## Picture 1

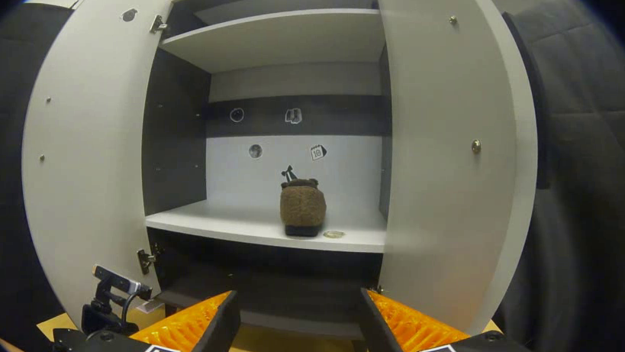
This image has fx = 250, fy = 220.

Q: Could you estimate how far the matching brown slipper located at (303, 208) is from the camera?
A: That's 37.8cm.
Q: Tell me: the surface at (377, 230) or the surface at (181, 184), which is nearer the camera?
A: The surface at (377, 230) is closer to the camera.
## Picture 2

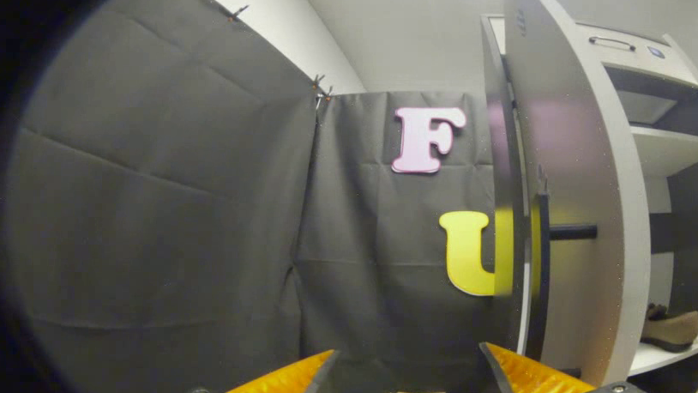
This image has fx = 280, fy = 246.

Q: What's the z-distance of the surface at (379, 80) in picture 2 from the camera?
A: It's roughly 269.9cm from the lens.
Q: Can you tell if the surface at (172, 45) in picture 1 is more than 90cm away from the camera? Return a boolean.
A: false
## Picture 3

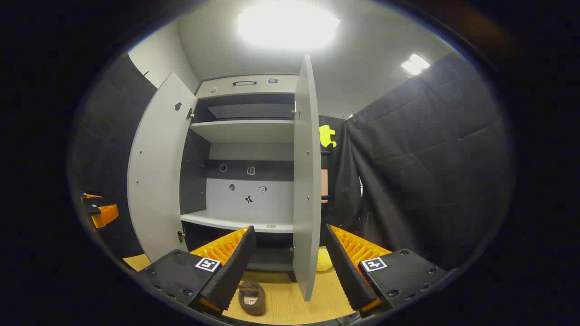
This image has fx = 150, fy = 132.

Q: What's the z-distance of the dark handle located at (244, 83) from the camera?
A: The dark handle located at (244, 83) sits about 57.0cm away.
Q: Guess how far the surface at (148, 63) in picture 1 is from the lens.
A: About 37.1cm.
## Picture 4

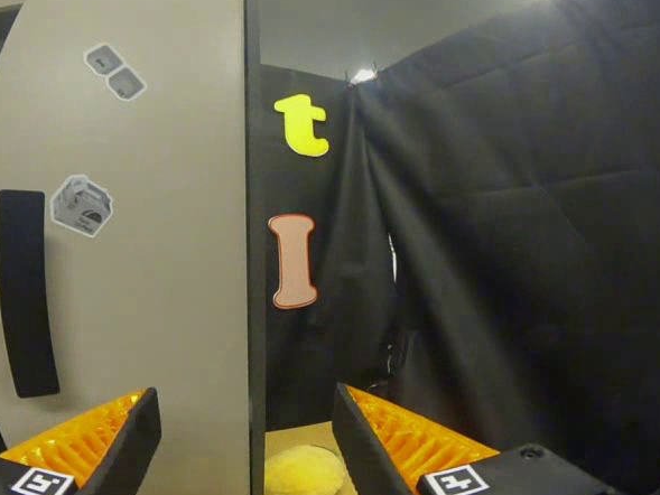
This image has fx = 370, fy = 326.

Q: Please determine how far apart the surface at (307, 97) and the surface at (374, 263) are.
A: Roughly 71.8cm in a straight line.
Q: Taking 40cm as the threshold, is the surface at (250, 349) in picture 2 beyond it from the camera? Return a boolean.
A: true
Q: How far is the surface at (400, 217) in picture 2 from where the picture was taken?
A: It's roughly 96.1cm from the lens.
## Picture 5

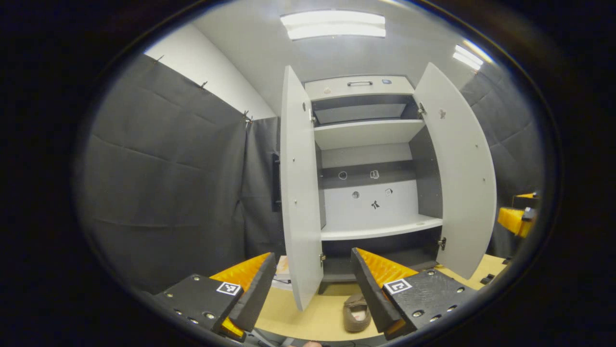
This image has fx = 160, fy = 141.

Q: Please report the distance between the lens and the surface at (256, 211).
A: About 108.4cm from the camera.
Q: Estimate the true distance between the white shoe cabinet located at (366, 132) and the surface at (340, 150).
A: Somewhere around 20.5cm.
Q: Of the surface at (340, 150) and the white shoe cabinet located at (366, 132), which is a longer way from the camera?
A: The surface at (340, 150) is more distant.
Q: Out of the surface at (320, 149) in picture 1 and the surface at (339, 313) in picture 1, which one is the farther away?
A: It's the surface at (320, 149) in picture 1.
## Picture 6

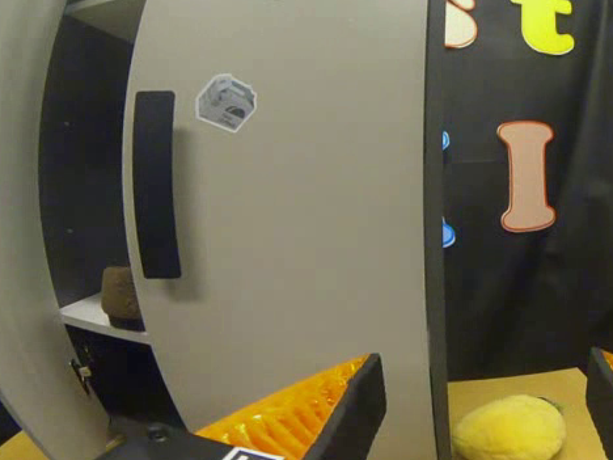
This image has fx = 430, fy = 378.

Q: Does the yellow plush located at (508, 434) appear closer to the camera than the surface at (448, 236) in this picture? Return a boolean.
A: true
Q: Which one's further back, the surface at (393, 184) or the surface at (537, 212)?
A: The surface at (537, 212) is farther.
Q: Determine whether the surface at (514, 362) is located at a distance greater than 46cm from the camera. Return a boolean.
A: true
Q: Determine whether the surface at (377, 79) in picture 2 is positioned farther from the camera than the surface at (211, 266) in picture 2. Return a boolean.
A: true
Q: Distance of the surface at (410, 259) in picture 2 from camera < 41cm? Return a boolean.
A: false
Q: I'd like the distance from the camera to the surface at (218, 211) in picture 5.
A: The camera is 86.7cm from the surface at (218, 211) in picture 5.
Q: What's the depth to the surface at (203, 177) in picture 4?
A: It's 29.1cm away.
